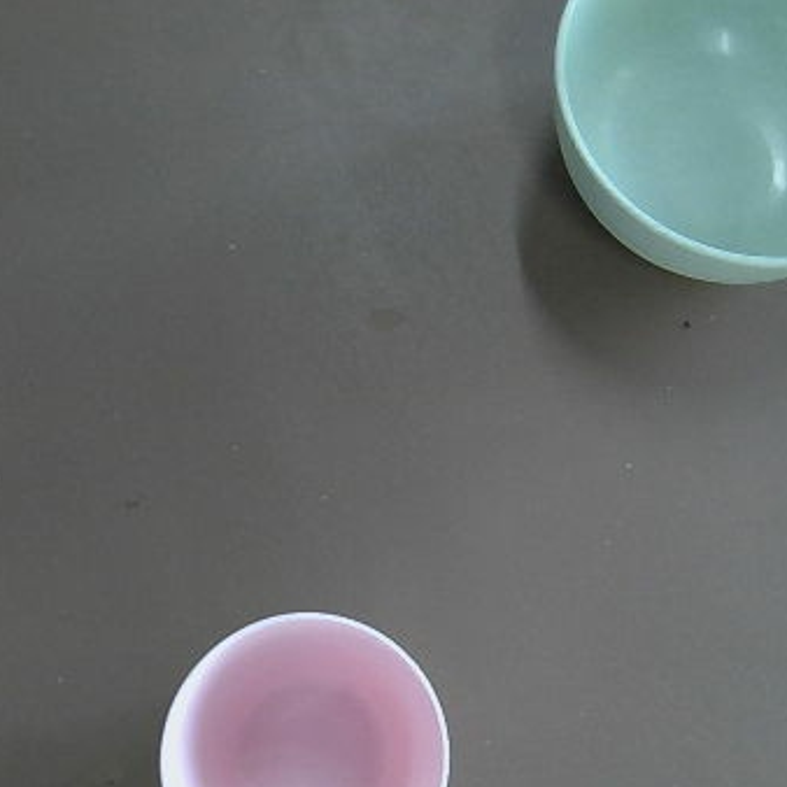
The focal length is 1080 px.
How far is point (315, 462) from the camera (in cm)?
38.4
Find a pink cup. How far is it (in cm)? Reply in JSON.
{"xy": [306, 739], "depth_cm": 36.6}
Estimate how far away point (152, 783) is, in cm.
36.3
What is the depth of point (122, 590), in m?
0.374
